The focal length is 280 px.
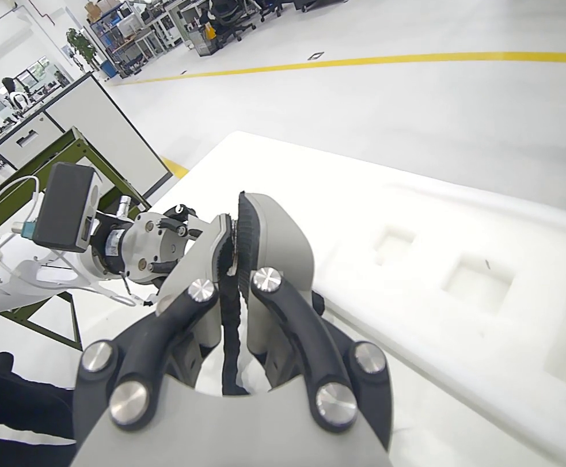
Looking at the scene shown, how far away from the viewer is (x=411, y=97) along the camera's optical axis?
1607 mm

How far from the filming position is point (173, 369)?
7.1 centimetres

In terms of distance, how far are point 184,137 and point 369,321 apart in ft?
9.112

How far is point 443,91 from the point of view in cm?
153.3

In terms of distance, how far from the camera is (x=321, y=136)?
1724 millimetres

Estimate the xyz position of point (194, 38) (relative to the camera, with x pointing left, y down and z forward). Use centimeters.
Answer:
(158.9, -349.5, 449.5)

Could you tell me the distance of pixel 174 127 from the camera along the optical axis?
289.7cm

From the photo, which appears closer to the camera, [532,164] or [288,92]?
[532,164]

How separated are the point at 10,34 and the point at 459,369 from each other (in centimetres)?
858.4

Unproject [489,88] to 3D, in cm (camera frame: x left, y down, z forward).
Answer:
(-103.3, -72.1, 141.1)

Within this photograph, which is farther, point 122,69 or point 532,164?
point 122,69

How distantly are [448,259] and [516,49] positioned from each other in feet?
6.338

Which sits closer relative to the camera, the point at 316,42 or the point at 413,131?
the point at 413,131

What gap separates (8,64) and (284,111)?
23.166ft

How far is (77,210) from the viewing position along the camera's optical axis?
188 millimetres

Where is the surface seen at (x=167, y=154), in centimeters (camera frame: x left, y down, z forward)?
(114.8, -75.9, 253.1)

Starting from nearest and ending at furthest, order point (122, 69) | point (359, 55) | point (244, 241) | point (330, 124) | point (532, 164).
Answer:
point (244, 241)
point (532, 164)
point (330, 124)
point (359, 55)
point (122, 69)

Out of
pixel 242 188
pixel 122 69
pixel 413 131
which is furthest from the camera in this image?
pixel 122 69

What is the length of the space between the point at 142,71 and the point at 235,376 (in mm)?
7697

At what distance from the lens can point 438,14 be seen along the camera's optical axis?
208.2 cm

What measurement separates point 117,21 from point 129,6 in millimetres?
429

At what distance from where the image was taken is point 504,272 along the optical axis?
289 mm

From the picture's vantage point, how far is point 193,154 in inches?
90.25
